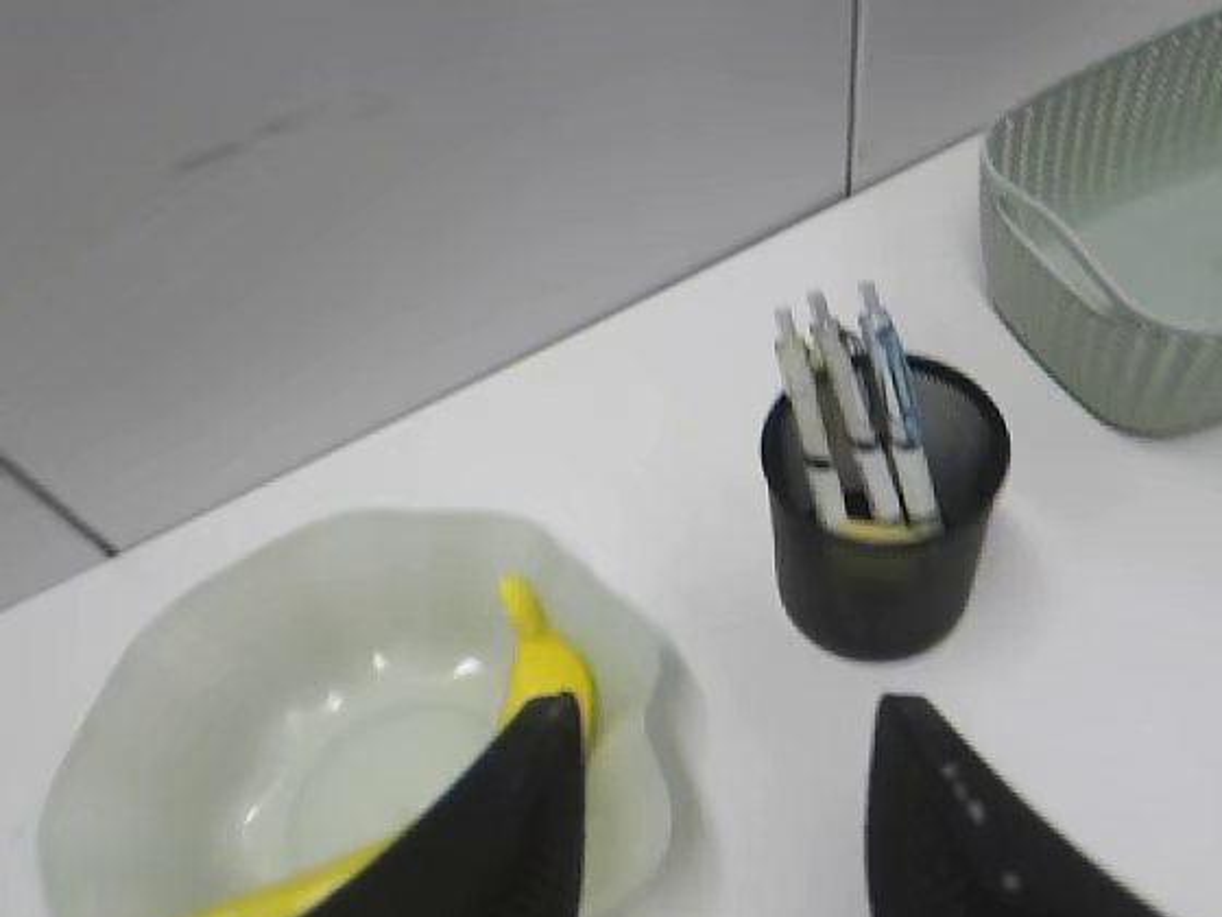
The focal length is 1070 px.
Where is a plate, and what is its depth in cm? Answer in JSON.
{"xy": [284, 634], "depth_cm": 41.2}
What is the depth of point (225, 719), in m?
0.41
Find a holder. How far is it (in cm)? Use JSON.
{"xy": [884, 549], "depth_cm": 33.1}
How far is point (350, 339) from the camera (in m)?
0.45
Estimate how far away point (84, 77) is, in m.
0.33
